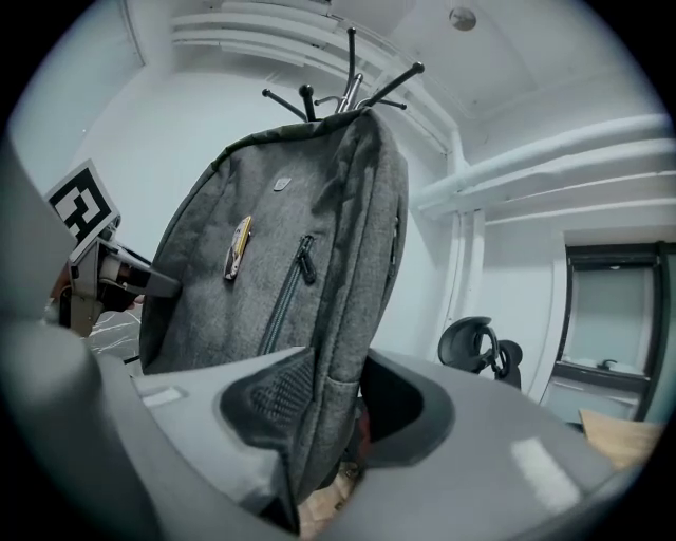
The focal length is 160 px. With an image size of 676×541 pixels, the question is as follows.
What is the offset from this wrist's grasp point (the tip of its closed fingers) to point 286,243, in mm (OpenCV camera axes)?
(-42, -76, 37)

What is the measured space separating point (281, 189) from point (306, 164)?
4.4cm

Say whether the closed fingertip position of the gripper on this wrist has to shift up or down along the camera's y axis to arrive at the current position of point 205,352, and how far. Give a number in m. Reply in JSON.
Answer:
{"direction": "down", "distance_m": 0.044}

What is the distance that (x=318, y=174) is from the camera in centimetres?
15.9

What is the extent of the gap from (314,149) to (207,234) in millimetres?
182

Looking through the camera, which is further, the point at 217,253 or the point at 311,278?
the point at 217,253

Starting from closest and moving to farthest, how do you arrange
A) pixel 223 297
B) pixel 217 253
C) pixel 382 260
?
pixel 382 260
pixel 223 297
pixel 217 253

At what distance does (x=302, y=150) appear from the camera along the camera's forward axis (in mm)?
176

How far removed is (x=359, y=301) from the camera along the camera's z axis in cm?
9.6

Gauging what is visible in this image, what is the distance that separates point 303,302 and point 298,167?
0.529 ft

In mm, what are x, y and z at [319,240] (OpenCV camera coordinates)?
(-17, -23, 133)

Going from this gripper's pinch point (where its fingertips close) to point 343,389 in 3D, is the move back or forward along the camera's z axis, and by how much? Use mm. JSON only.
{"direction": "back", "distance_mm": 21}

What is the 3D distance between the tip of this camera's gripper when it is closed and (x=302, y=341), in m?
0.025

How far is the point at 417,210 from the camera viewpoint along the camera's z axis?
55.96 inches

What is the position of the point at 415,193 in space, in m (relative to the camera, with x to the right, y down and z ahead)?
(0.689, -0.673, 1.297)

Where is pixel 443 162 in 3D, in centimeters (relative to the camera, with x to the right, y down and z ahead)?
(120.3, -123.2, 146.8)

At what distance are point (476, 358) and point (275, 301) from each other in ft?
2.159

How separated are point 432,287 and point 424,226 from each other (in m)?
0.625

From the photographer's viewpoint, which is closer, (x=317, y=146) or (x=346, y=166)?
(x=346, y=166)

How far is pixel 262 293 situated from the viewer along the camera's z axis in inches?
5.35

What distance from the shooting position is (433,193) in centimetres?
111.8

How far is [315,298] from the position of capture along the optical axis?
0.123 metres

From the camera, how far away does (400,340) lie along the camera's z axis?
133.6 cm

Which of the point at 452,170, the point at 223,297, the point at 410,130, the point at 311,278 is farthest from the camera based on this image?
the point at 410,130

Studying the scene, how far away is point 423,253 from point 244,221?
1572mm

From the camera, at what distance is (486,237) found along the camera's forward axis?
1.033 meters

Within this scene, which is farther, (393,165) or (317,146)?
(317,146)
